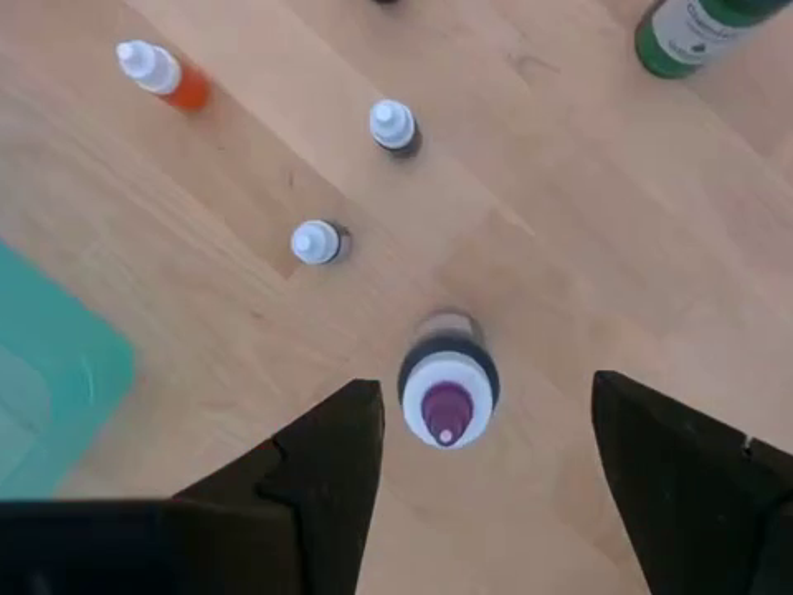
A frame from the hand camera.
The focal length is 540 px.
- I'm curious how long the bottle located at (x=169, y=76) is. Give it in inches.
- approx. 1.7 inches
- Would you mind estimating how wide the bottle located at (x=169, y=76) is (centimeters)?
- approx. 1.7 centimeters
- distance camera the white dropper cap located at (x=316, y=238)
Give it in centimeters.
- approx. 21.3 centimeters
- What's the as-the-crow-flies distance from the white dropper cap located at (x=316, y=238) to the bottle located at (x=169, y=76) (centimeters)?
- approx. 9.1 centimeters
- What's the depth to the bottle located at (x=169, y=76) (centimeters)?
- approx. 21.7 centimeters
